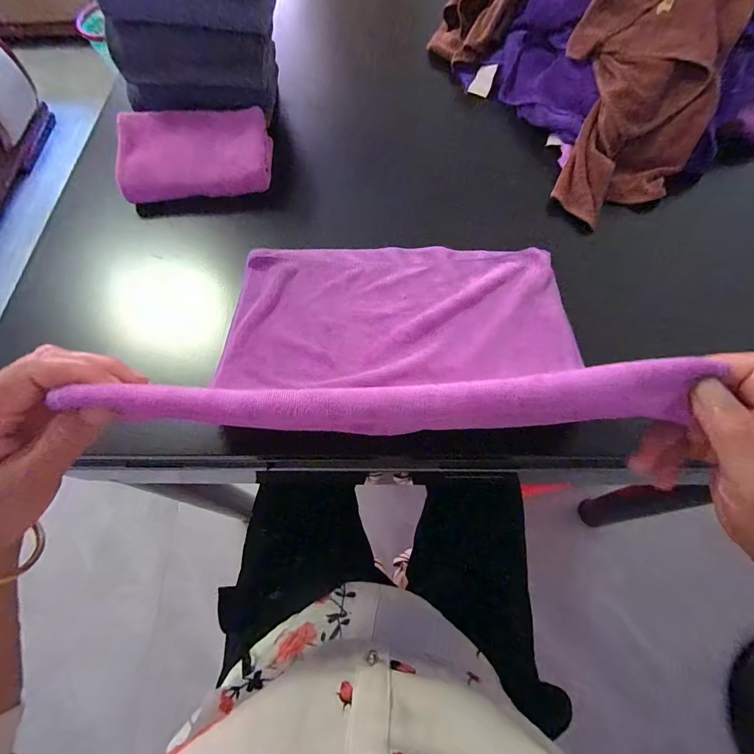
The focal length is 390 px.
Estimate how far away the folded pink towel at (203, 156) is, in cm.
45.4
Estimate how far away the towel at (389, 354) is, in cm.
31.7
